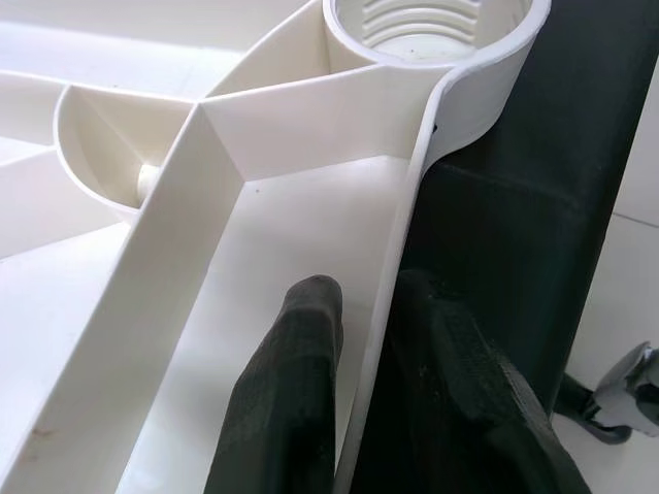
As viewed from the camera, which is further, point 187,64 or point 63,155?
point 187,64

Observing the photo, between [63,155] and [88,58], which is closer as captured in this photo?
[63,155]

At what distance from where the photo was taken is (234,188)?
144 millimetres

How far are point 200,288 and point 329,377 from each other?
0.253 ft

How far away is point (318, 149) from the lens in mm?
136

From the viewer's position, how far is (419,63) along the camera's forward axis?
0.346ft

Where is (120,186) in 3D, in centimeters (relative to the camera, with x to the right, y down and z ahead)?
(-6.9, -2.0, 14.1)

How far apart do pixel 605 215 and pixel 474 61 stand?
0.225 ft

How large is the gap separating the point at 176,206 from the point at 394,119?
6.7 cm

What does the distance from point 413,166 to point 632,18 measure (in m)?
0.13

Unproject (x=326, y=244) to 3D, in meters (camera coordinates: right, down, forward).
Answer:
(-0.001, -0.001, 0.128)

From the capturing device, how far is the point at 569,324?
11.9 cm

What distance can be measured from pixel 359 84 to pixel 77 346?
0.303 feet

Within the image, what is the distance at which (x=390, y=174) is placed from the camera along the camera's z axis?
13.3 centimetres

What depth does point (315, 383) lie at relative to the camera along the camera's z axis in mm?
62

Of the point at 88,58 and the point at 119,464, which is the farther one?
the point at 88,58

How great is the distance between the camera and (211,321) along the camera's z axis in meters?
0.13

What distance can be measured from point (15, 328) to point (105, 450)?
6.4cm

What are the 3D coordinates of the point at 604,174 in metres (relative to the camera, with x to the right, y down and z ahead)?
(0.087, -0.023, 0.134)

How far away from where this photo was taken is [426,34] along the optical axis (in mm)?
148

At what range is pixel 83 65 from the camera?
194 millimetres
